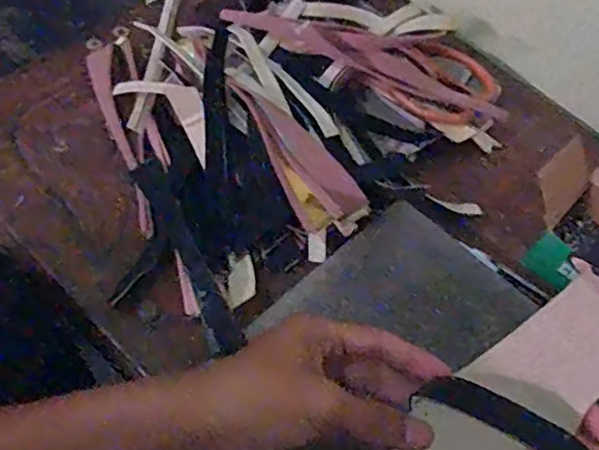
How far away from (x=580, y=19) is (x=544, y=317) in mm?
330

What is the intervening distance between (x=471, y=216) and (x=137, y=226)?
0.854 feet

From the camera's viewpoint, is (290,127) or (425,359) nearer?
(425,359)

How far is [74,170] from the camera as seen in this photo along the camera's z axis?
491 mm

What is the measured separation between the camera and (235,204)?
466mm

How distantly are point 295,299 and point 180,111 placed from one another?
16.6cm

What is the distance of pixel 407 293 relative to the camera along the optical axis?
0.453 metres

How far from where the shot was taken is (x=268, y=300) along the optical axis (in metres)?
0.432

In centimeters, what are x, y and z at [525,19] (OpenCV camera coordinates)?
(20.8, -18.8, 58.1)

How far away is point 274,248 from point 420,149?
0.508 feet

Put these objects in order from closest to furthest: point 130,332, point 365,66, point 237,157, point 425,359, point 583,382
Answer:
point 583,382 → point 425,359 → point 130,332 → point 237,157 → point 365,66

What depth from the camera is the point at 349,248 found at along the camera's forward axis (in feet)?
1.512

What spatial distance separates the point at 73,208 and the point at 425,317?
0.272m

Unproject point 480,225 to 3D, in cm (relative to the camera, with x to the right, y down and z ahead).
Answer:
(14.5, 0.0, 50.1)

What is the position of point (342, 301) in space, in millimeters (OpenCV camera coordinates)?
(30, 54, 440)

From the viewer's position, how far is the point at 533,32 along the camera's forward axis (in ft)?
1.897

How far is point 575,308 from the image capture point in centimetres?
31.5

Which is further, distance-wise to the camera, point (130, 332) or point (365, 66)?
point (365, 66)

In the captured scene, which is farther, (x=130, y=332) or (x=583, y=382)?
(x=130, y=332)

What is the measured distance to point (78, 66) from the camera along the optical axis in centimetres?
55.0

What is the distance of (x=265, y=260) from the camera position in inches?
17.72

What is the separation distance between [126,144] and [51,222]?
0.083m

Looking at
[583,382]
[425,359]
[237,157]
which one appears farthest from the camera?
[237,157]
